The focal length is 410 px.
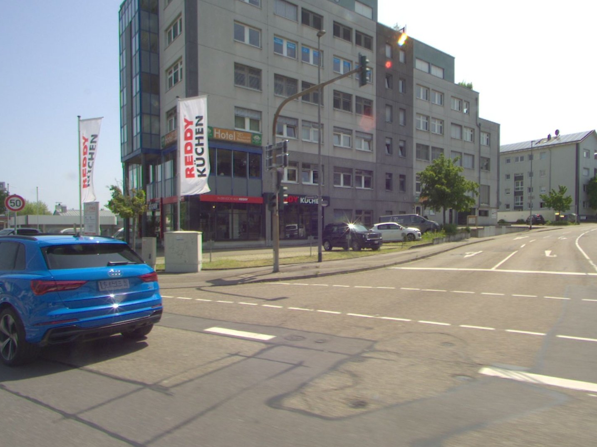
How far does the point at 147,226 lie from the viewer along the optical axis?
107ft

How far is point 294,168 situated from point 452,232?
557 inches

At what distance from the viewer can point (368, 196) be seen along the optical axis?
3800cm

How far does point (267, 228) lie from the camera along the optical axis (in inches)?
1245

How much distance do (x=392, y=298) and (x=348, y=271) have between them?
6.17 m

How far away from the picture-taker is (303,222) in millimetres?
37626

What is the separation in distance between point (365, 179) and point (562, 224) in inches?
1374

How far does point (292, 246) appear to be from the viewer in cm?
3186

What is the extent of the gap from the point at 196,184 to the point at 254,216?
52.8 feet

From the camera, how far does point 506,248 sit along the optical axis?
26.1m

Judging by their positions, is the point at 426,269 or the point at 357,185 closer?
the point at 426,269

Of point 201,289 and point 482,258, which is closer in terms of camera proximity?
point 201,289

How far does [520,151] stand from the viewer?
7193 centimetres

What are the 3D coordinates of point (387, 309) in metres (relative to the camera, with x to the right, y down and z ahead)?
(1.85, 1.73, 8.38)

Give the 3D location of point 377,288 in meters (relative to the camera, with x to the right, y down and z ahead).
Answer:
(2.28, 1.78, 11.47)

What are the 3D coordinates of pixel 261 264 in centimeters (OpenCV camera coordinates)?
(-164, 175, 1829)

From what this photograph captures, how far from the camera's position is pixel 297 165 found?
110 ft

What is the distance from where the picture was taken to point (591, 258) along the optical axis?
1857cm

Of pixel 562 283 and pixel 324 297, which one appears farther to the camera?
pixel 562 283

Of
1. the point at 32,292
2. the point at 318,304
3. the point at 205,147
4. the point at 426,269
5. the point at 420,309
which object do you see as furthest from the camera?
the point at 205,147

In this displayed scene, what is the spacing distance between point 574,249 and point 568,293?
651 inches

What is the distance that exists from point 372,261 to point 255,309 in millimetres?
11267

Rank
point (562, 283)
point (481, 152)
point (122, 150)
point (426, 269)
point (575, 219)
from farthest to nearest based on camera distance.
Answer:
point (575, 219) → point (481, 152) → point (122, 150) → point (426, 269) → point (562, 283)
